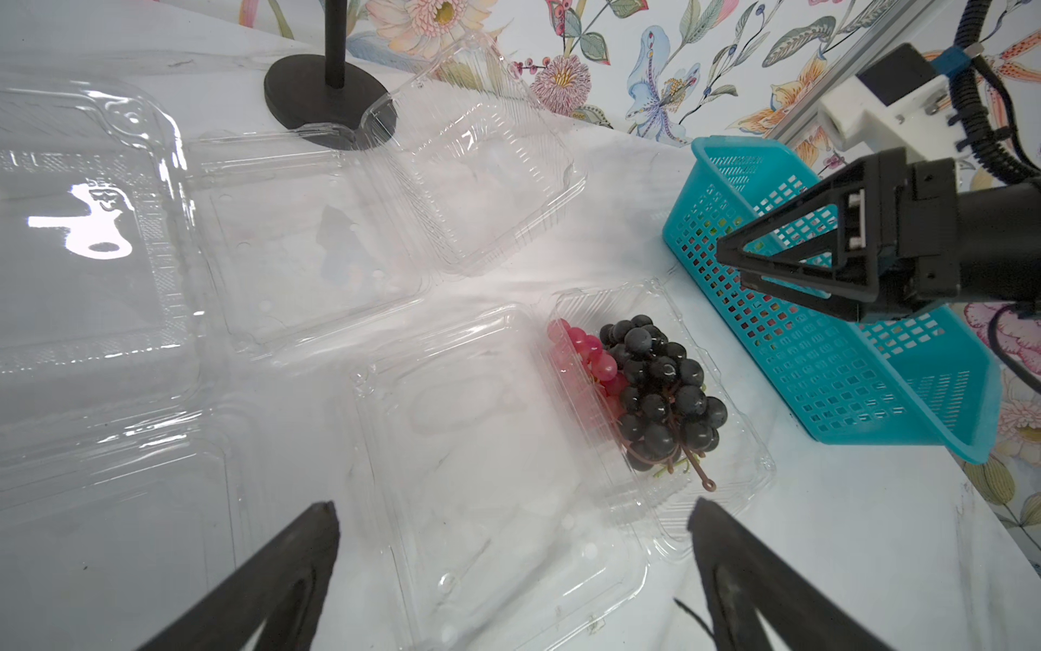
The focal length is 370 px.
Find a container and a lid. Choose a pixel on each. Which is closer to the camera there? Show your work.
Container: at (331, 231), depth ≈ 27.9 cm
Lid: at (518, 561), depth ≈ 21.5 cm
Compare the depths: 21.5 < 27.9
Closer: lid
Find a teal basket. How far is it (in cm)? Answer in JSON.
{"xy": [901, 383], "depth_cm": 28.5}
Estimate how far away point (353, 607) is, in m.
0.177
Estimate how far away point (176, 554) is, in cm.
16.3
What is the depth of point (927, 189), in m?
0.172
